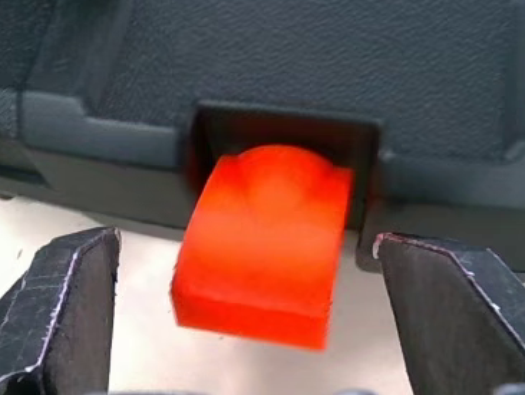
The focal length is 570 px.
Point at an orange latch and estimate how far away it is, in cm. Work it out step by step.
Location: (264, 250)
Opposite edges: (244, 337), (280, 144)
Apparent size = √((280 - 244)² + (337 - 144)²) = 196 px
True size ≈ 3.8 cm
Distance = focal length × true size / apparent size = 570 × 3.8 / 196 = 11.1 cm
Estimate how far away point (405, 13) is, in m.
0.11
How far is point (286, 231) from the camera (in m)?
0.10
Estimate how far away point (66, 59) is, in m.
0.12
